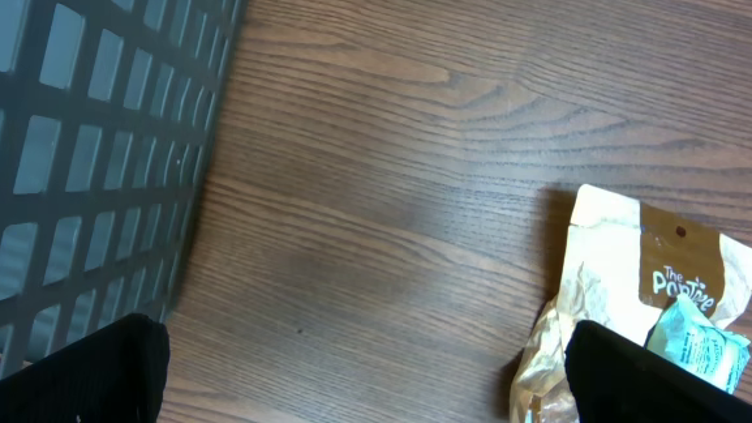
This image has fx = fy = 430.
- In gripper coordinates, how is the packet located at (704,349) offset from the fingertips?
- To touch the packet located at (704,349), the robot must shift its gripper 19.4 centimeters right, 11.3 centimeters down and 10.3 centimeters forward.
